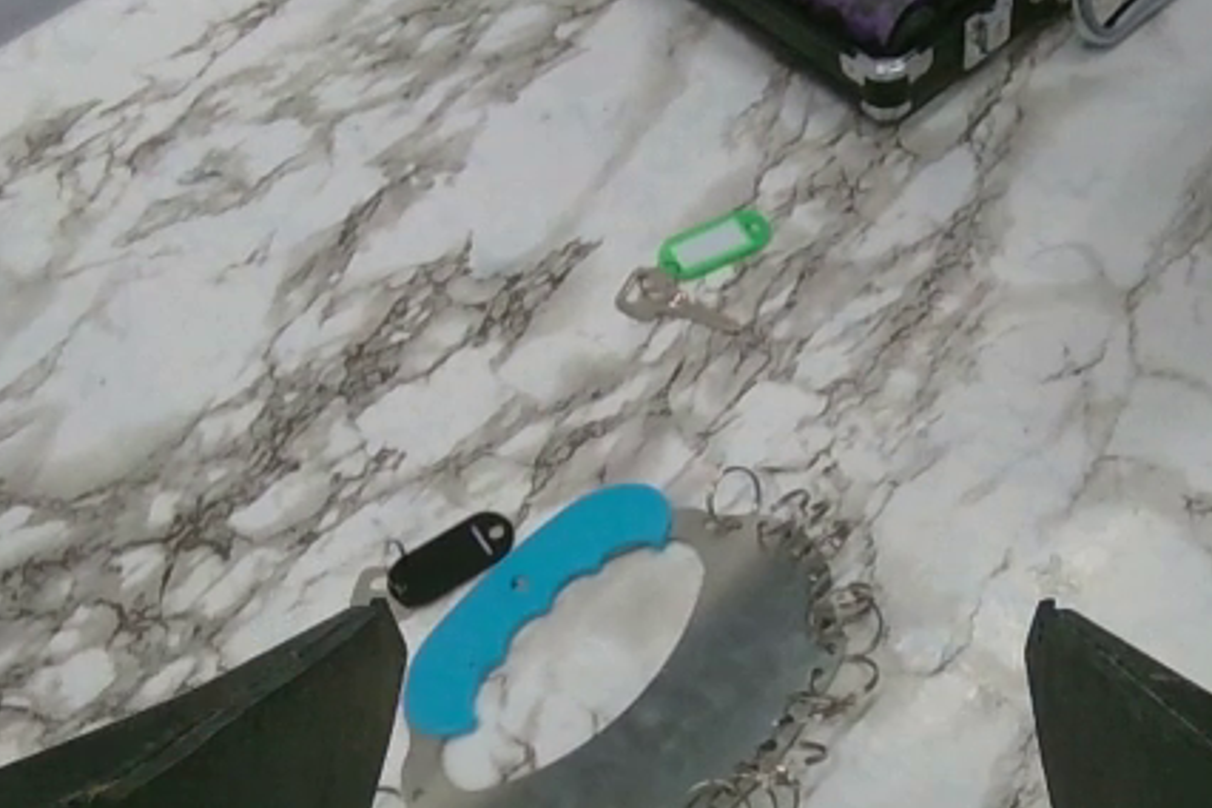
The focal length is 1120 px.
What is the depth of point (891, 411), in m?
0.421
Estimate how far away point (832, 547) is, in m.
0.396
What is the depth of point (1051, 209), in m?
0.462
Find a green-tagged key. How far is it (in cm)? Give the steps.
Pixel: (729, 240)
Endpoints: (663, 267), (768, 222)
Apparent size = sqrt((768 - 663)^2 + (267 - 222)^2) = 114 px
Actual size ≈ 4.8 cm
Distance from the camera = focal length * actual size / apparent size = 1120 * 4.8 / 114 = 47.2 cm
